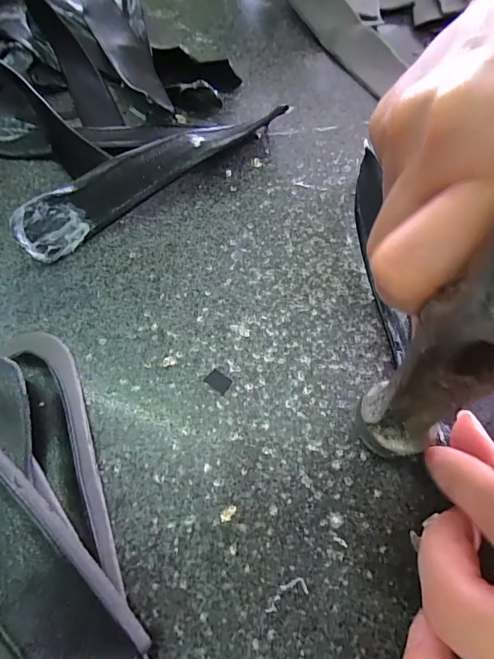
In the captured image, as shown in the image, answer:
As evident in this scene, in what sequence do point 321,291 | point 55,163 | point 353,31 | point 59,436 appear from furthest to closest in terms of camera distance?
1. point 353,31
2. point 55,163
3. point 321,291
4. point 59,436

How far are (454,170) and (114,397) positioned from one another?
0.476ft

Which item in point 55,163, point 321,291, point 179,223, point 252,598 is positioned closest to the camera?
point 252,598

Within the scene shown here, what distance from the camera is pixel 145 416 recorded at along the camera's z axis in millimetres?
165

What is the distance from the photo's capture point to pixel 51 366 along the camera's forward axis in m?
0.172

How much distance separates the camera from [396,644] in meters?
0.127

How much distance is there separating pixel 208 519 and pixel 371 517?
0.060m

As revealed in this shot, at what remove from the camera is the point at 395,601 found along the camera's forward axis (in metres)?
0.133

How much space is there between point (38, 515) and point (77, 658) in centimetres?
4.1

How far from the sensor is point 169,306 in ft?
0.632

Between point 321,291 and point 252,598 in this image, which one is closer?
point 252,598

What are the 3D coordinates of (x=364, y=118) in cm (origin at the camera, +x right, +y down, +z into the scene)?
(7.8, -14.0, 26.8)

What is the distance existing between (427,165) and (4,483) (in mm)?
159

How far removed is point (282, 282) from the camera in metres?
0.200

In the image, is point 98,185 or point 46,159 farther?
point 46,159

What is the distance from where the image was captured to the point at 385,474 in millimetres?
153

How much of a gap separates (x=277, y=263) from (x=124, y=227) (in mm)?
85

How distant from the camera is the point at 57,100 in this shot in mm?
277

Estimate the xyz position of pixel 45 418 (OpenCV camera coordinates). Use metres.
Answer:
(-0.079, 0.035, 0.158)

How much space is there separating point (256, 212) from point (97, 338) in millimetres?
108

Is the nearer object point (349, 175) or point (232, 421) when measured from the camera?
point (232, 421)

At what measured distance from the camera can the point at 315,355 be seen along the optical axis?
17.9 centimetres

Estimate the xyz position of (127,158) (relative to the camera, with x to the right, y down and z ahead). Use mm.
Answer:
(-62, -89, 212)
